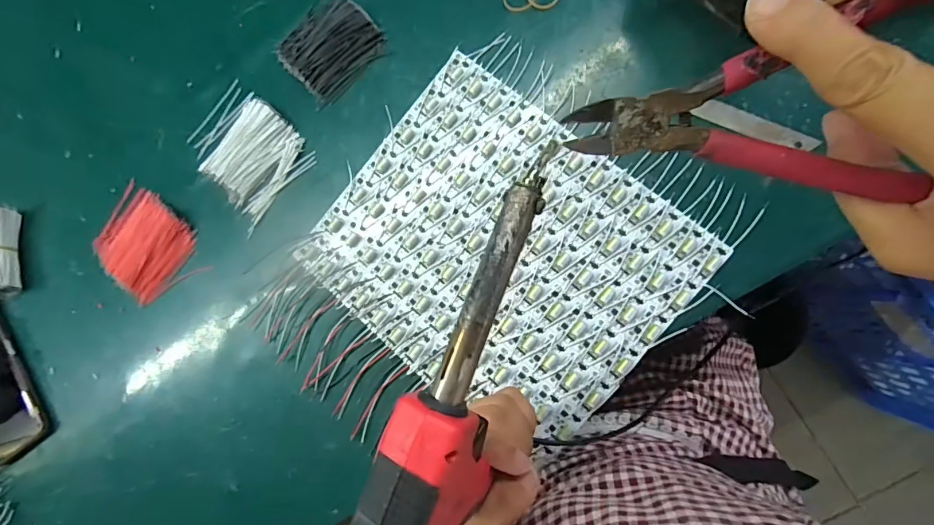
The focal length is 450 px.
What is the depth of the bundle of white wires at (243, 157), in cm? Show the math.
Opposite edges: (227, 88), (313, 166)
Actual span: about 11.3 cm
Apparent span = sqrt((313 - 227)^2 + (166 - 88)^2) = 116 px
Distance from the camera = focal length * actual span / apparent span = 450 * 11.3 / 116 = 43.8 cm
